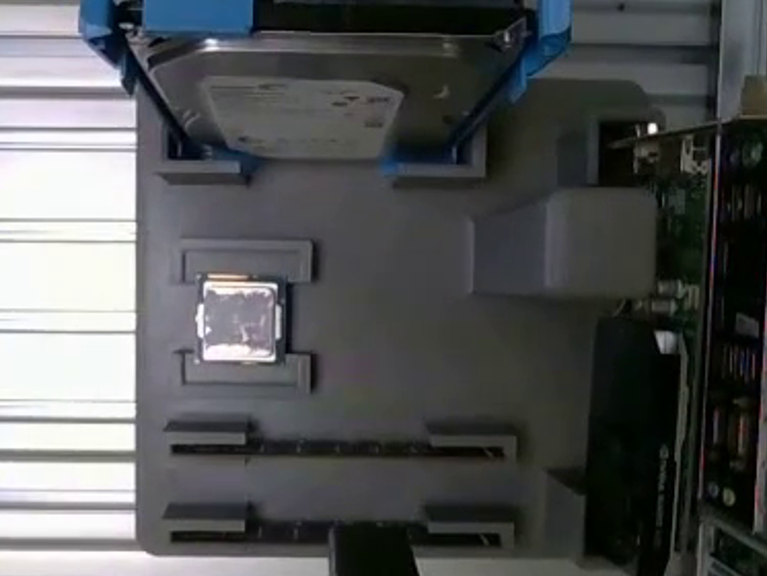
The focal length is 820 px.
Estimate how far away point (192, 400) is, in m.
0.344
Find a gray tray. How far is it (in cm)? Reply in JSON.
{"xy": [393, 301], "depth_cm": 34.6}
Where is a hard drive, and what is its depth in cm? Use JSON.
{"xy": [332, 64], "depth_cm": 21.0}
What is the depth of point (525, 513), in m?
0.352
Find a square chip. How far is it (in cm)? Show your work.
Location: (237, 321)
Endpoints: (196, 319), (282, 319)
Span in the image = 282 − 196 = 86 px
Real span ≈ 3.5 cm
Depth = focal length × real span / span in the image = 820 × 3.5 / 86 = 33.4 cm
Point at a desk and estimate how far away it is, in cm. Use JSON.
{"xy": [23, 177], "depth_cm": 35.0}
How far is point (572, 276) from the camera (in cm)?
21.0
